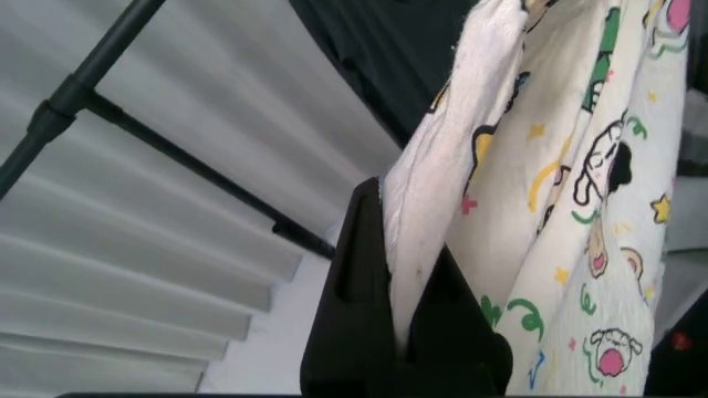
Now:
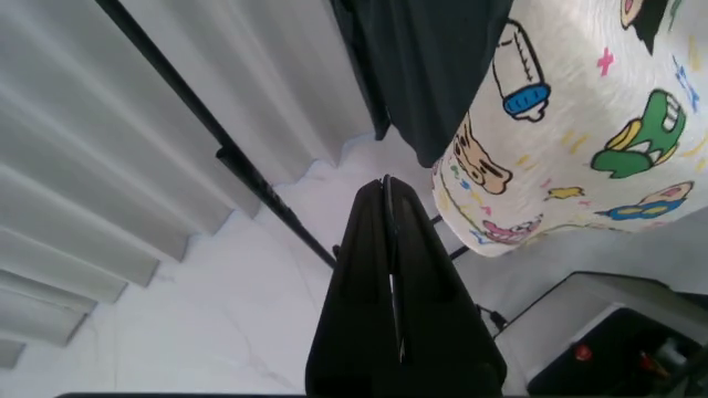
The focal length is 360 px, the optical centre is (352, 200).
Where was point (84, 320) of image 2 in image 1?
[202, 378]
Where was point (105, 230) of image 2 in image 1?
[200, 299]
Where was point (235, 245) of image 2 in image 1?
[311, 288]
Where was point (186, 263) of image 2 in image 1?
[273, 313]
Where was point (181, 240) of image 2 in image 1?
[265, 292]
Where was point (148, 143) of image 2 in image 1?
[217, 217]
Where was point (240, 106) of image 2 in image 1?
[285, 164]
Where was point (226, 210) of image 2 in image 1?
[296, 256]
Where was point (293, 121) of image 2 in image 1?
[335, 162]
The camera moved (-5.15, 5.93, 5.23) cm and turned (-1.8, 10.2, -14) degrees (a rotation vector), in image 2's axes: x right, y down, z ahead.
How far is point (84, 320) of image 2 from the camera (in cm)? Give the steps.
Match in image 1: (202, 378)
Lens distortion: small
Without the rotation = (202, 378) rotated by (1.8, -10.2, 14) degrees = (80, 329)
Parallax in y = 329 - 320 = 9 px, too small to triangulate
Estimated depth: about 147.4 cm
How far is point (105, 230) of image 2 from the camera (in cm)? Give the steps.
Match in image 1: (200, 299)
Lens distortion: small
Without the rotation = (200, 299) rotated by (1.8, -10.2, 14) degrees = (98, 245)
Parallax in y = 245 - 230 = 15 px
Pixels from centre = 245 - 200 = 45 px
Depth = (focal length * move down - pixels from centre * move ahead) / parallax = (360 * 5.93 - 45 * 5.23) / 15 = (2134.8 - 235.35) / 15 = 1899.45 / 15 = 126.6 cm
